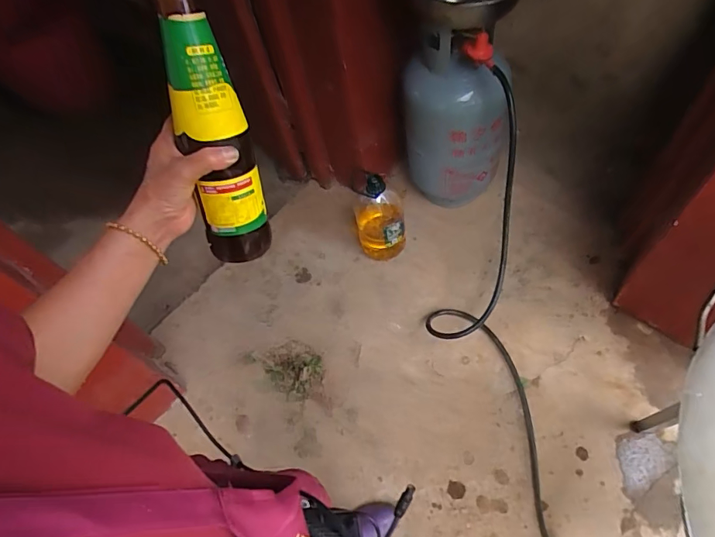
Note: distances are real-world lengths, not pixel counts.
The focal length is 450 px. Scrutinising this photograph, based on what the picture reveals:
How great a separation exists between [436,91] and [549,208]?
589 millimetres

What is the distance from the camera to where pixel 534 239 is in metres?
1.508

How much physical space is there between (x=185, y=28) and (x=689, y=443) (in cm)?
72.5

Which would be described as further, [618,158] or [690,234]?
[618,158]

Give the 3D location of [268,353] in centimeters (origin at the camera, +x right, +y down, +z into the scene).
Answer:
(-27.7, 26.8, 145.0)

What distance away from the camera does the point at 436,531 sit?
1.148 meters

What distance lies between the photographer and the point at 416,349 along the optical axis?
4.607 ft

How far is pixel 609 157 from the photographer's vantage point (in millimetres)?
1735

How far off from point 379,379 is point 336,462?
0.262 meters

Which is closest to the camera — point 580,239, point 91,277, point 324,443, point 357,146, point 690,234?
point 91,277

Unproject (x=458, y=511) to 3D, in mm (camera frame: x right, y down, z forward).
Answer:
(267, 633, 1166)

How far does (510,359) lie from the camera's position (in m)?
1.345

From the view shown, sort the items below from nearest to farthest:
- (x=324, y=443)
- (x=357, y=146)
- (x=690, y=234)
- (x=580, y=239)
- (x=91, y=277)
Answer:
(x=91, y=277) → (x=690, y=234) → (x=324, y=443) → (x=580, y=239) → (x=357, y=146)

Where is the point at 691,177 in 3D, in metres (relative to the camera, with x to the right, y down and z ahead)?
(0.836, -0.229, 1.065)

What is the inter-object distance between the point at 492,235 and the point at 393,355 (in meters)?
0.541

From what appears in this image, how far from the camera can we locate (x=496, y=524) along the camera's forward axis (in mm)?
1140

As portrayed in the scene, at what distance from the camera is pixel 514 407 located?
127.6 centimetres

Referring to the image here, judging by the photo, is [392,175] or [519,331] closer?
[519,331]

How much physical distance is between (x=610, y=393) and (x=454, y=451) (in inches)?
19.12

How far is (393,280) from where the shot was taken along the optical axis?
60.56 inches

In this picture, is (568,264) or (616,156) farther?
(616,156)

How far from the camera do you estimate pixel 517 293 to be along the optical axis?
4.630 ft

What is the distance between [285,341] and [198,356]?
0.275m
